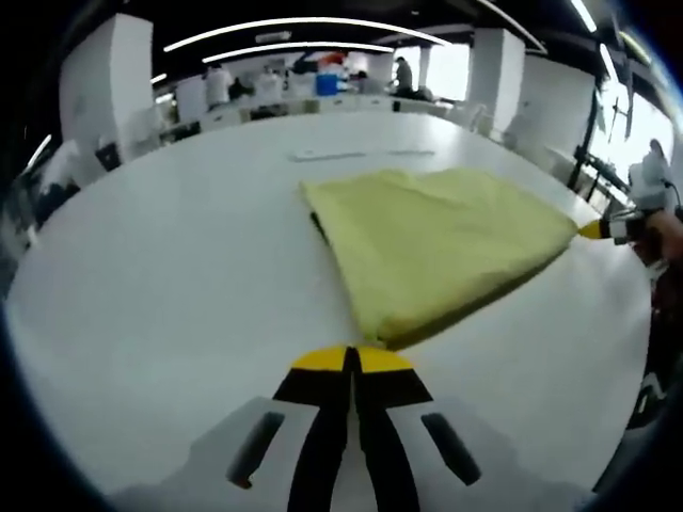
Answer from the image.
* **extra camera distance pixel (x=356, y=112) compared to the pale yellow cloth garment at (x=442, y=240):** 60.8 cm
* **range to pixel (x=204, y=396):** 9.2 cm
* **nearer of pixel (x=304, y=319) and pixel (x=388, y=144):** Pixel (x=304, y=319)
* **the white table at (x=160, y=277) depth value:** 15.6 cm
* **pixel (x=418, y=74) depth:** 423.7 cm
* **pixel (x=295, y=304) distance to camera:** 14.9 cm
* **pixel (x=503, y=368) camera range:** 10.8 cm
